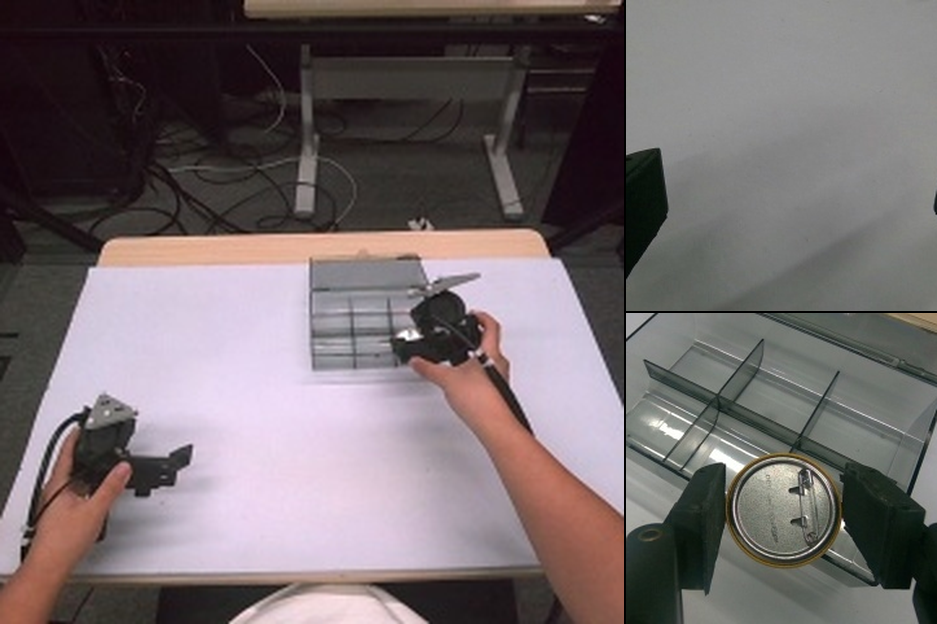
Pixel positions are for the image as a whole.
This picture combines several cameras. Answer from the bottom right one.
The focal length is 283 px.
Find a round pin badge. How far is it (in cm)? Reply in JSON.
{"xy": [783, 510], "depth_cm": 9.5}
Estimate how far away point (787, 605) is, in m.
0.151
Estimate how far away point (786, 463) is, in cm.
9.9
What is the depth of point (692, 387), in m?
0.187
